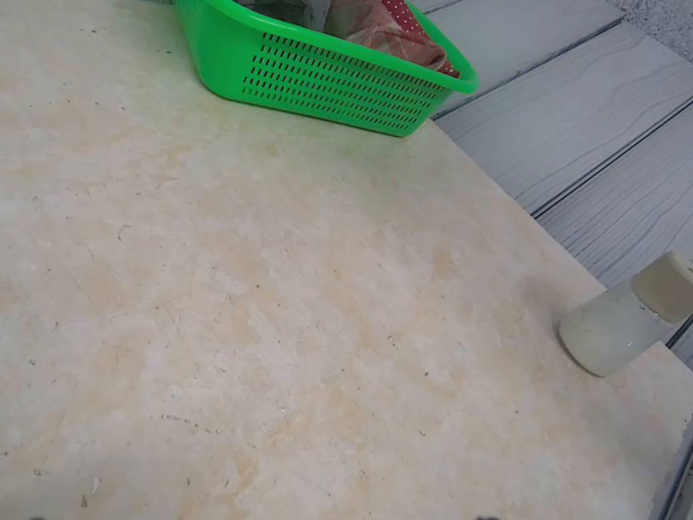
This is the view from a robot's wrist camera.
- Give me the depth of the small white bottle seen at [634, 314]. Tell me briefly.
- Estimated at 45.8 centimetres.
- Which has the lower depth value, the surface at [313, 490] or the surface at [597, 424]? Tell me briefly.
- The surface at [313, 490] is nearer the lens.
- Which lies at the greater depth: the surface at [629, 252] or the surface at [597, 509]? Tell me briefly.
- The surface at [629, 252], I'd say.
